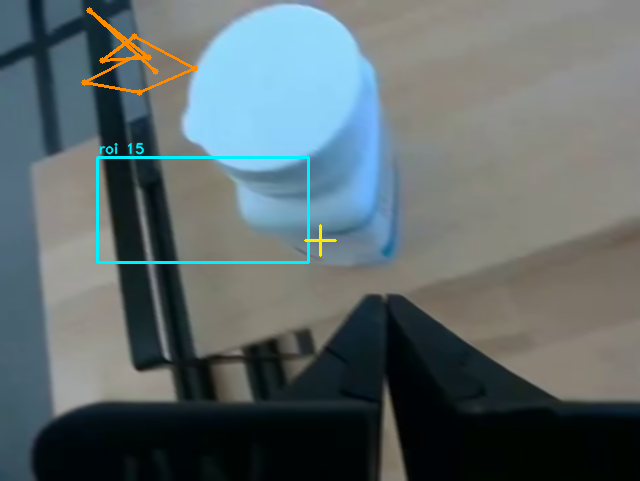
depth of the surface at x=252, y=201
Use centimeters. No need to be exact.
Looking through the camera, the surface at x=252, y=201 is about 9 cm away.
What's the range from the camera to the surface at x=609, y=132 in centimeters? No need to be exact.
Seen from the camera, the surface at x=609, y=132 lies at a depth of 14 cm.
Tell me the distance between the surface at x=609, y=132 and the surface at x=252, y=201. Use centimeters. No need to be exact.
The distance from the surface at x=609, y=132 to the surface at x=252, y=201 is 13 cm.
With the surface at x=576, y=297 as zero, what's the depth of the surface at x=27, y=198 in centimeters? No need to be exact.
Relative to the camera, the surface at x=27, y=198 is deeper than the surface at x=576, y=297 by 97 cm.
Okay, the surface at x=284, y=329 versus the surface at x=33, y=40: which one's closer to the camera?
Of the surface at x=284, y=329 and the surface at x=33, y=40, nearest the camera position is the surface at x=284, y=329.
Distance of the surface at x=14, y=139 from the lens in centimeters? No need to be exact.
As far as I can tell, the surface at x=14, y=139 is 130 cm from the camera.
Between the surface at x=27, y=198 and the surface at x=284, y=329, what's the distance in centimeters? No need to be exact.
The actual distance between the surface at x=27, y=198 and the surface at x=284, y=329 is close to 135 cm.
